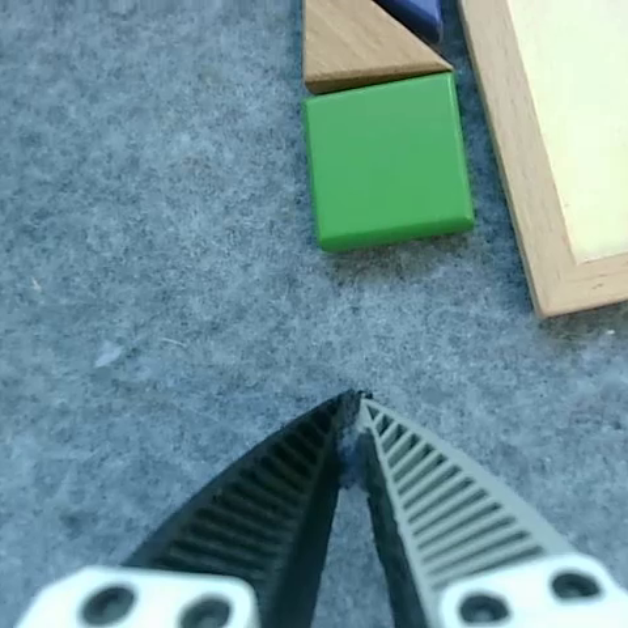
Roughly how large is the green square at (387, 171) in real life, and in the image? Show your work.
Real span ~ 3.5 cm
Edge pixels: (374, 86), (398, 241)
Apparent span = sqrt((398 - 374)**2 + (241 - 86)**2) = 157 px
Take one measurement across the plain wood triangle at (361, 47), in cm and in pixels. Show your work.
Real span ~ 2.8 cm
Edge pixels: (304, 47), (428, 47)
Apparent span = 428 - 304 = 124 px
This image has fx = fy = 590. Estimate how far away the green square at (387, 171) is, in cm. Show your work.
Distance = focal length * real span / apparent span = 590 * 3.5 / 157 = 13.2 cm
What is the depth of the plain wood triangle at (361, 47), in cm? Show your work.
Distance = focal length * real span / apparent span = 590 * 2.8 / 124 = 13.3 cm
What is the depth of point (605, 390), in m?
0.127
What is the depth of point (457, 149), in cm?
12.8
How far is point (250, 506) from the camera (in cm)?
9.2
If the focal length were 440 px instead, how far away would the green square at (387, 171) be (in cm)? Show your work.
Distance = focal length * real span / apparent span = 440 * 3.5 / 157 = 9.8 cm
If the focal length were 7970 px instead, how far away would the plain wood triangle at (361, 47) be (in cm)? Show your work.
Distance = focal length * real span / apparent span = 7970 * 2.8 / 124 = 180.0 cm
